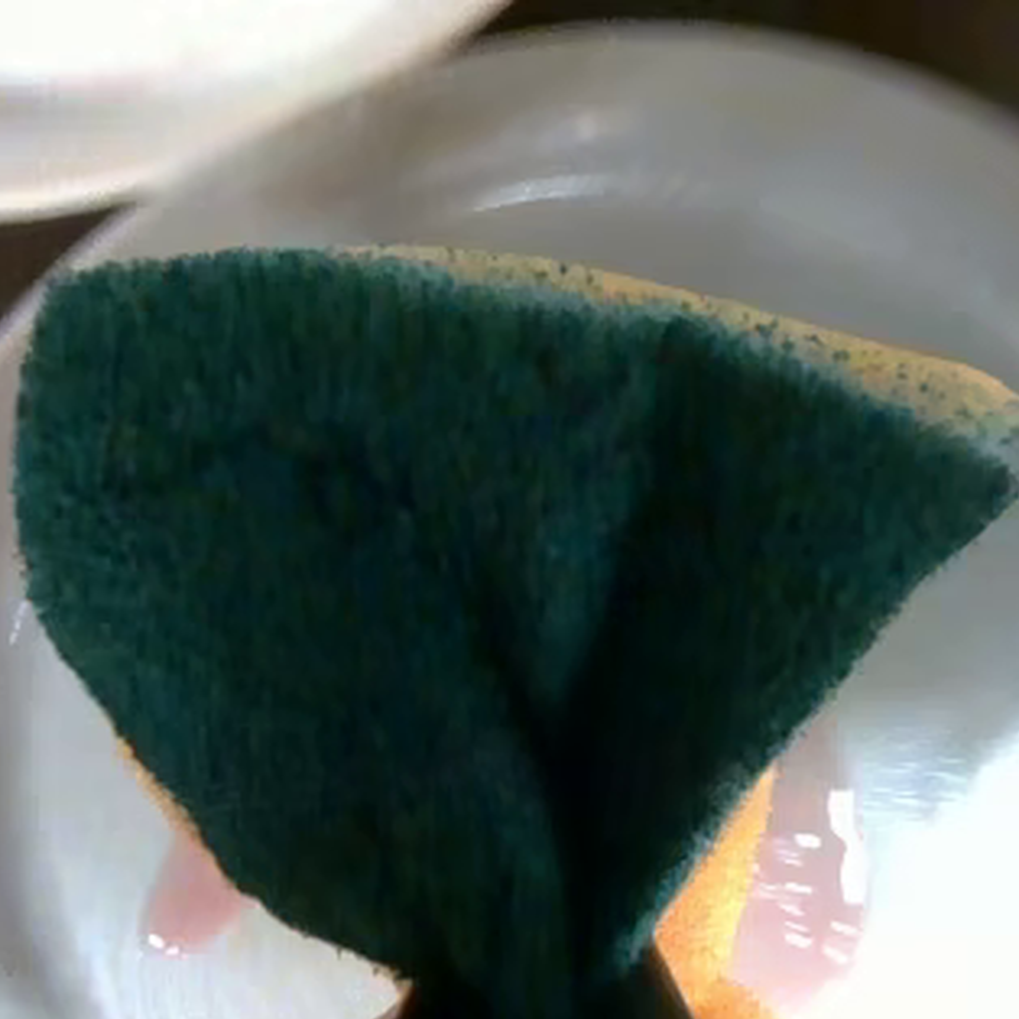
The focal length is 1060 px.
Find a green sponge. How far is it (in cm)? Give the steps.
Position in the image: (481, 537)
Edge pixels: (39, 324), (744, 788)
Size in the image = √((744 - 39)² + (788 - 324)²) = 844 px
Actual size ≈ 5.7 cm
Depth = focal length · actual size / size in the image = 1060 · 5.7 / 844 = 7.2 cm
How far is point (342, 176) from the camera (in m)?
0.126
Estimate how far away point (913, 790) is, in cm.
14.9
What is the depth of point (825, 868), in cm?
14.7
